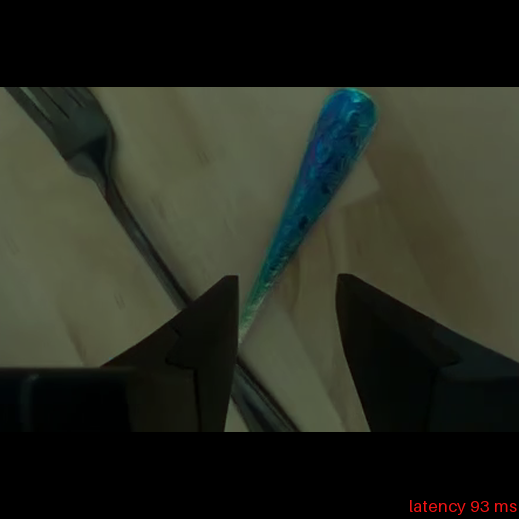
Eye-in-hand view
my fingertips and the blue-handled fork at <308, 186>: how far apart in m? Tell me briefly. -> 0.032 m from the fingertips.
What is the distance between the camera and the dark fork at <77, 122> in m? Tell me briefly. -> Close to 0.138 m.
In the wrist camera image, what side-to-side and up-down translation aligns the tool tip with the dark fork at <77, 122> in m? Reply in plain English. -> 0.076 m to the left and 0.042 m up in the gripper frame.
